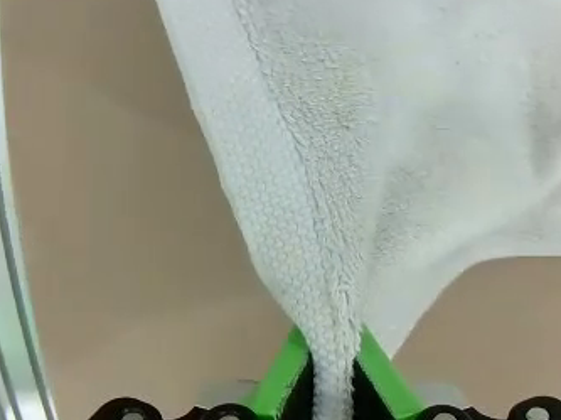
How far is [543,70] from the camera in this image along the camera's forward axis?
23.8cm

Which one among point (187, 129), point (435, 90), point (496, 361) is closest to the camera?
point (435, 90)

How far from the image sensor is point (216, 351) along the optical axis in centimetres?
28.3

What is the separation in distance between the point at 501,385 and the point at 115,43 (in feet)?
0.81

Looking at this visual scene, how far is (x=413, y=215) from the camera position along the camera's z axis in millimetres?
235

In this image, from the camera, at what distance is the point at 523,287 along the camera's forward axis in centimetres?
27.7

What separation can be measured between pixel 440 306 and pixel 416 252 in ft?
0.17

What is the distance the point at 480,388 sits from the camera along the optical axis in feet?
0.96

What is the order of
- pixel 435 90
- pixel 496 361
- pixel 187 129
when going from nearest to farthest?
pixel 435 90
pixel 187 129
pixel 496 361

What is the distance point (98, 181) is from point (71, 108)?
0.03 meters

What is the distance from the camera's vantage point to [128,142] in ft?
0.83

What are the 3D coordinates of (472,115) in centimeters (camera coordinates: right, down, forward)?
(7.8, -3.8, 23.8)

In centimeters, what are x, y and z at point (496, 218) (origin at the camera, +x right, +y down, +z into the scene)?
(9.2, 0.4, 25.2)

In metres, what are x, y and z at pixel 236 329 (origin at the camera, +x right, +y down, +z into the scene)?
(-0.021, 0.055, 0.279)

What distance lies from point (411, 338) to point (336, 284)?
15.9cm

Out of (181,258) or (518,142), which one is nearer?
(518,142)

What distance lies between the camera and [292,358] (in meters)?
0.14

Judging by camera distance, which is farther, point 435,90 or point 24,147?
point 24,147

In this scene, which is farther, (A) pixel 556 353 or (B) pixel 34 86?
(A) pixel 556 353

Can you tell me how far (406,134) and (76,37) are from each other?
141mm

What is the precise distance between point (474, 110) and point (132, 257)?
0.526 feet

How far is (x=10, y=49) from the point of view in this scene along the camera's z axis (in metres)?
0.24

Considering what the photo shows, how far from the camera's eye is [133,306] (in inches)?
10.83
